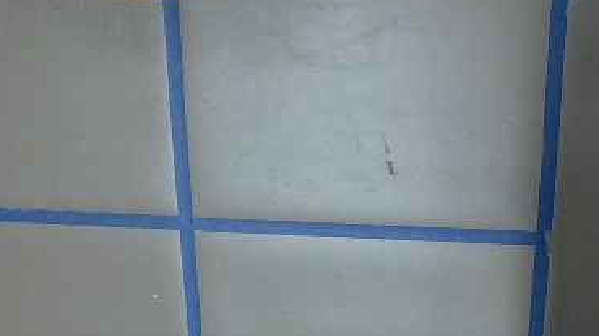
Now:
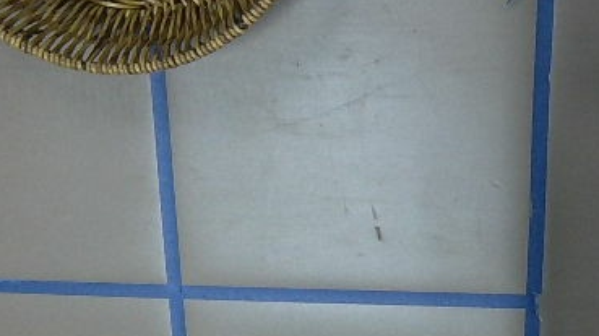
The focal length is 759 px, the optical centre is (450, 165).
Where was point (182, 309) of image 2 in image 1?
[193, 241]
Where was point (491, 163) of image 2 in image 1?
[505, 98]
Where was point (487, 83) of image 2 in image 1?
[504, 16]
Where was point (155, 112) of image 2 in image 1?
[167, 40]
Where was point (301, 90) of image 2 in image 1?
[315, 20]
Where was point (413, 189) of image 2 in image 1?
[426, 123]
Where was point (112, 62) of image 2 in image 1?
out of view
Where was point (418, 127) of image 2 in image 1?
[432, 60]
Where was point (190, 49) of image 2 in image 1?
out of view
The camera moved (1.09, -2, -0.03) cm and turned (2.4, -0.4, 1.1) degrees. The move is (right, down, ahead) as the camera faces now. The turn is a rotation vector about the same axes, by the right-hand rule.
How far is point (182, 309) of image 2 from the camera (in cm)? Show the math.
Same point in image 1: (193, 241)
Lens distortion: small
Corrected for the turn = (193, 241) rotated by (-2.4, 0.4, -1.1) degrees = (199, 278)
Shift in y = 278 − 309 = -31 px
Pixels from centre = 278 − 165 = 113 px
Depth = (focal length × move down − pixels from centre × move ahead) / shift = (759 × (-2) − 113 × (-0.03)) / (-31) = (-1518 − (-3.39)) / (-31) = -1514.61 / (-31) = 48.9 cm
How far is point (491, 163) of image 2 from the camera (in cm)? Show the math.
Same point in image 1: (505, 98)
Lens distortion: small
Corrected for the turn = (505, 98) rotated by (-2.4, 0.4, -1.1) degrees = (509, 129)
Shift in y = 129 − 163 = -34 px
Pixels from centre = 129 − 165 = -36 px
Depth = (focal length × move down − pixels from centre × move ahead) / shift = (759 × (-2) − (-36) × (-0.03)) / (-34) = (-1518 − 1.08) / (-34) = -1519.08 / (-34) = 44.7 cm
